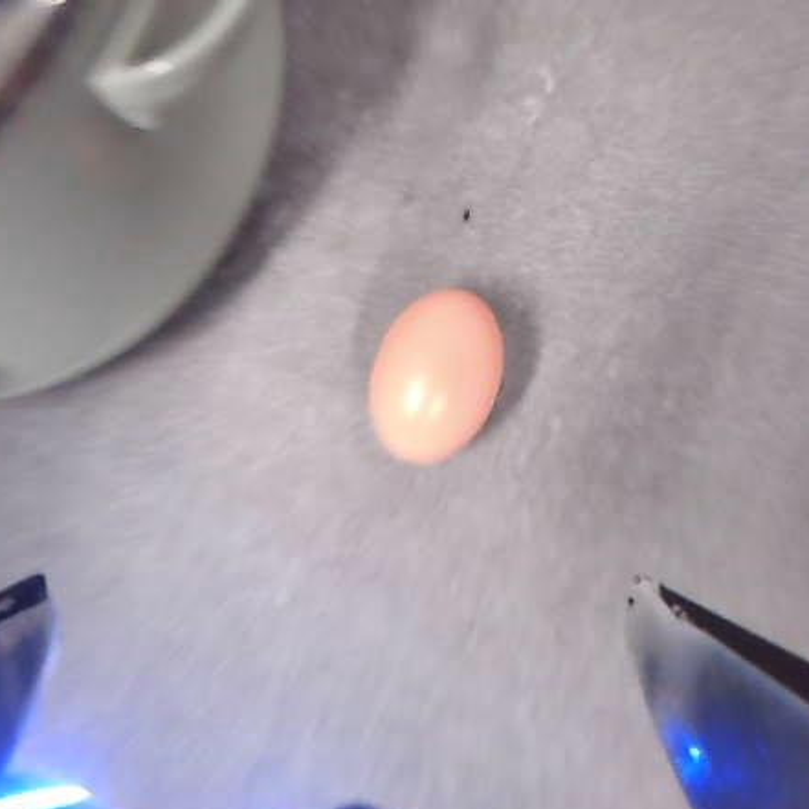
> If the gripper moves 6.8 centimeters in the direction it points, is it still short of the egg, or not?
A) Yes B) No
A
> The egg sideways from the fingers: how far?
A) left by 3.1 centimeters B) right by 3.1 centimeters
B
